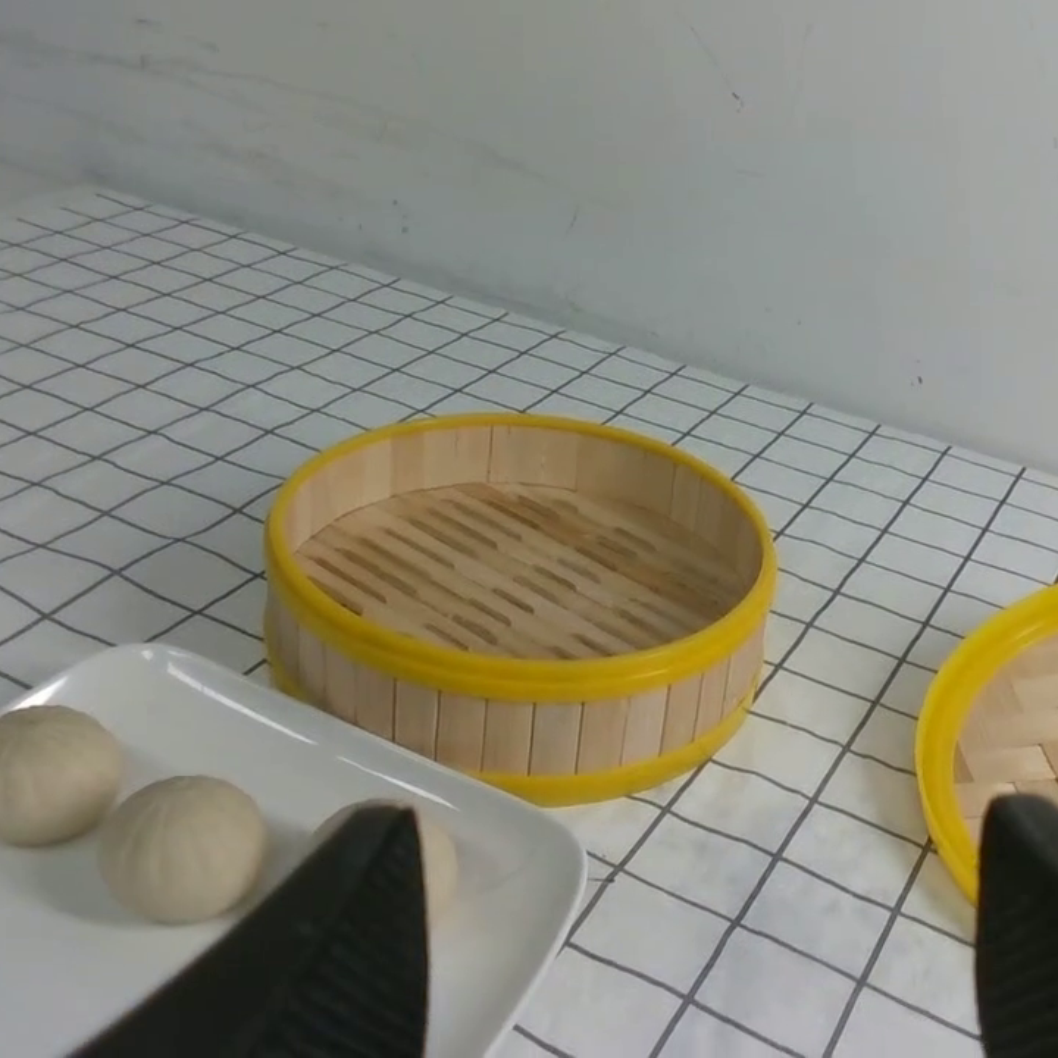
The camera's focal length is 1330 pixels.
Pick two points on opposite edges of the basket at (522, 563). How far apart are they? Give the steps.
True span ≈ 20.3 cm
Edges: (267, 563), (762, 646)
Apparent span = √((762 - 267)² + (646 - 563)²) = 502 px
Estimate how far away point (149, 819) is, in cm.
43.4
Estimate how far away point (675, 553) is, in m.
0.65
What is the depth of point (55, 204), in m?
1.05
